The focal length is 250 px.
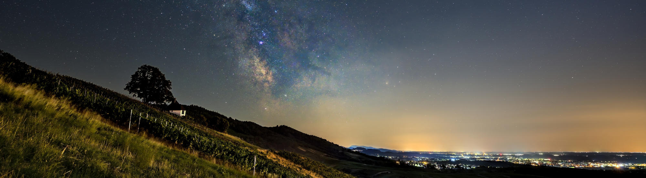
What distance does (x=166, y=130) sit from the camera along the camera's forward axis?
19.0 meters

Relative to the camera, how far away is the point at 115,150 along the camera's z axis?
27.9 feet

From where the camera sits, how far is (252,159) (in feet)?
75.2

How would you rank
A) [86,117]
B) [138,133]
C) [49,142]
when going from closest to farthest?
[49,142] → [86,117] → [138,133]

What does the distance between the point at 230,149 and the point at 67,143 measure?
51.5 feet

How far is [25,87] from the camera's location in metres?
12.1

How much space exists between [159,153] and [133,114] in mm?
10739

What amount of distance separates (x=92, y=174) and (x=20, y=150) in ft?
4.74

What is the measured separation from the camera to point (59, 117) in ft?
34.2

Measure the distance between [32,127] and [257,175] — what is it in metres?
12.0

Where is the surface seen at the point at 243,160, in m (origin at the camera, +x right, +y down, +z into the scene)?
(-6.63, 5.93, 20.69)

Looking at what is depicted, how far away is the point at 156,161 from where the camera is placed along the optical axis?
962cm

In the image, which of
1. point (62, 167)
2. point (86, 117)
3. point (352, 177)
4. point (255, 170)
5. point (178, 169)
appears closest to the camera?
point (62, 167)

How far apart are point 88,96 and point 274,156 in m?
23.3

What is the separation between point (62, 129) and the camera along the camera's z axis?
8.68m

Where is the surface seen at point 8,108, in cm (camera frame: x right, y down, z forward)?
(-1119, 69, 883)

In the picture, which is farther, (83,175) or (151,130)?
(151,130)

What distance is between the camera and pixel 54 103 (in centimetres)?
1198

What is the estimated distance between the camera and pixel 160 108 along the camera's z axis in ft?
180

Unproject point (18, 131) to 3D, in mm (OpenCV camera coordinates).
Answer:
(-8301, 1166, 6766)

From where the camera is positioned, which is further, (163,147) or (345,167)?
(345,167)

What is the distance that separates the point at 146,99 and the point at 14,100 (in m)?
44.4

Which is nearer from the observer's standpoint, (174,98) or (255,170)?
(255,170)
